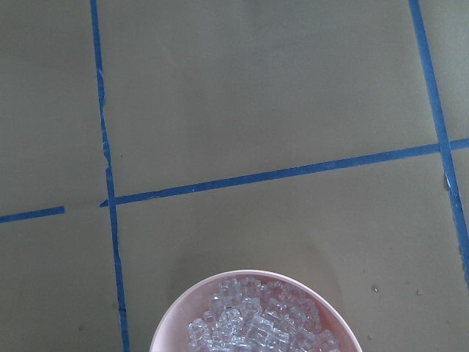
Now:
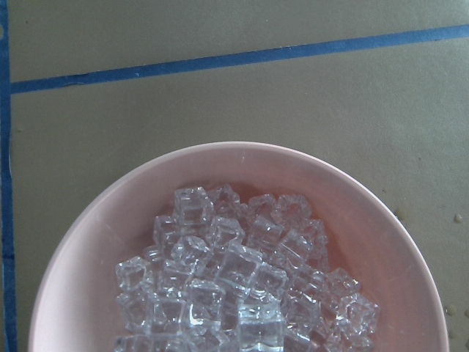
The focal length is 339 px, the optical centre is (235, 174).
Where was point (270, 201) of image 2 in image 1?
[279, 286]
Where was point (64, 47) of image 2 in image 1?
[146, 172]
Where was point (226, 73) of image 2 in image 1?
[251, 188]
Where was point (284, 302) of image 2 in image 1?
out of view
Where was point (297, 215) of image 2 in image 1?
[296, 297]
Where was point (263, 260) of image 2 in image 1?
[274, 327]
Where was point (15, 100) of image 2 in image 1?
[118, 208]
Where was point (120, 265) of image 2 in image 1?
[190, 325]
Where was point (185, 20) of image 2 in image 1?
[222, 151]
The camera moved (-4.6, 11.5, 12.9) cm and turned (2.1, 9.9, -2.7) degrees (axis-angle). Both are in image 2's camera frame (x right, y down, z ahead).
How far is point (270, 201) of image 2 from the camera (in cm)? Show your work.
Match in image 1: (279, 286)
Lens distortion: small
Without the rotation = (279, 286) rotated by (-2.1, -9.9, 2.7) degrees = (215, 300)
Parallax in y = 300 − 201 = 99 px
Pixels from centre = 300 − 174 = 126 px
Depth = (focal length × move down − pixels from centre × move ahead) ÷ parallax = (339 × 11.5 − 126 × 12.9) ÷ 99 = (3898.5 − 1625.4) ÷ 99 = 2273.1 ÷ 99 = 23.0 cm
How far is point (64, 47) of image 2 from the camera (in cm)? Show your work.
Match in image 1: (146, 172)
Lens distortion: small
Without the rotation = (146, 172) rotated by (-2.1, -9.9, 2.7) degrees = (80, 179)
Parallax in y = 179 − 47 = 132 px
Pixels from centre = 179 − 174 = 5 px
Depth = (focal length × move down − pixels from centre × move ahead) ÷ parallax = (339 × 11.5 − 5 × 12.9) ÷ 132 = (3898.5 − 64.5) ÷ 132 = 3834 ÷ 132 = 29.0 cm
